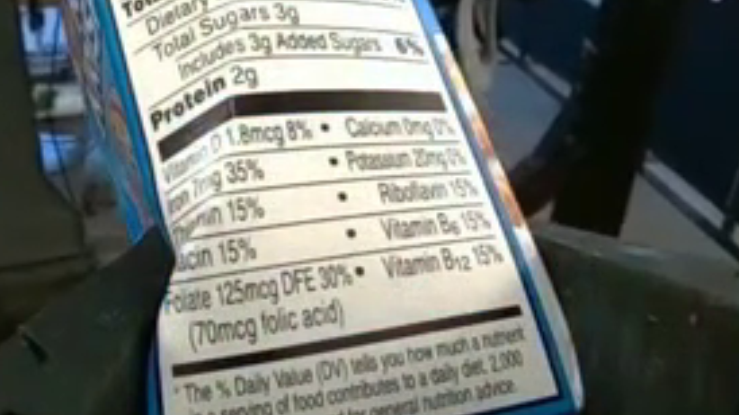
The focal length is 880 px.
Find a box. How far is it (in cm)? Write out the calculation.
Location: (284, 79)
Endpoints: (88, 103), (447, 42)
Span in the image = sqrt((447 - 88)**2 + (103 - 42)**2) = 364 px
Real span ~ 4.5 cm
Depth = focal length * real span / span in the image = 880 * 4.5 / 364 = 10.9 cm
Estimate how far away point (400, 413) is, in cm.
8.1
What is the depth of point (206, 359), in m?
0.082
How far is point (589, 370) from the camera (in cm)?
8.0
